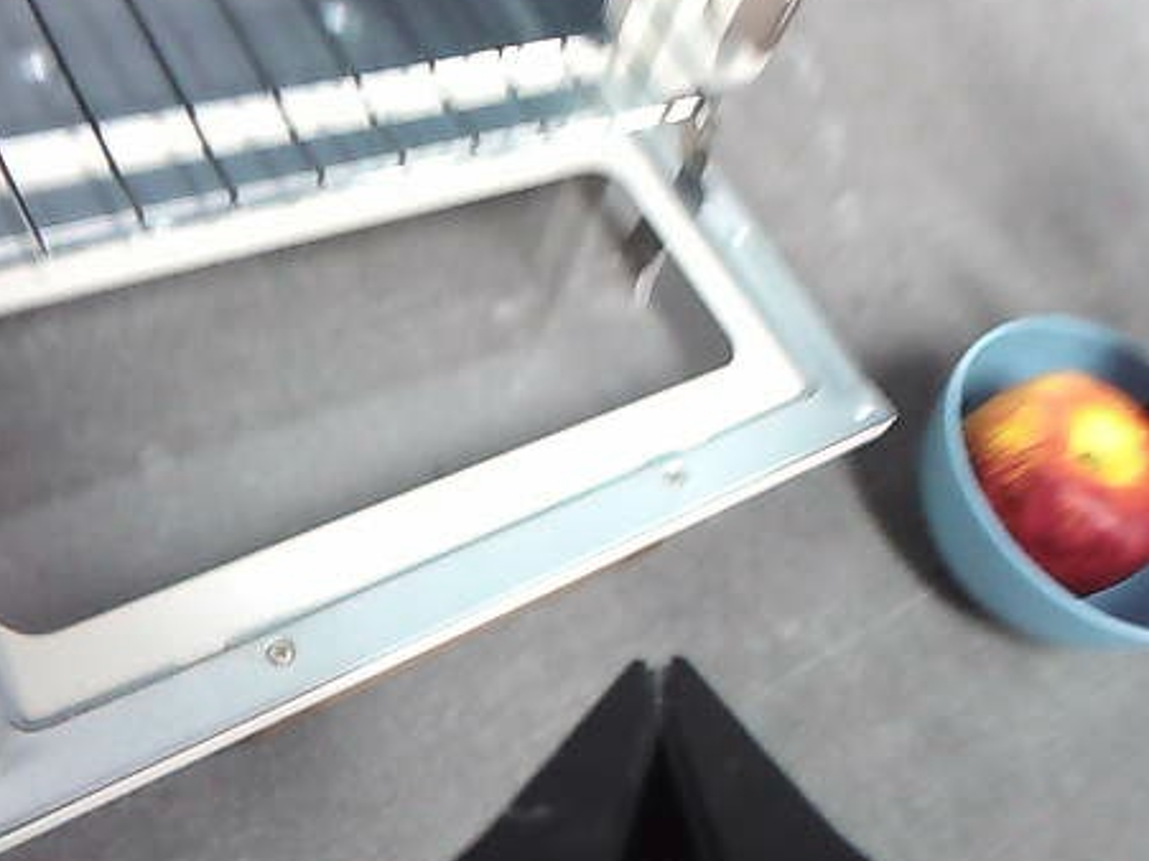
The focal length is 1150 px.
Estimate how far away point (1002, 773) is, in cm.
38.4
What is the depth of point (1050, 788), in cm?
38.8
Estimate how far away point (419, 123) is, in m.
0.386
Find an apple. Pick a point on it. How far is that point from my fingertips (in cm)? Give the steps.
Where the fingertips would meet: at (670, 689), depth ≈ 12.3 cm
Apple: at (1076, 467), depth ≈ 38.0 cm
Forward = object depth - fingertip depth = 38.0 - 12.3 = 25.7 cm
Right of the fingertips ≈ 13.5 cm
Down from the fingertips ≈ -1.1 cm
Straight-line distance = √(forward² + right² + down²) = √(25.7² + 13.5² + (-1.1)²) = 29.1 cm
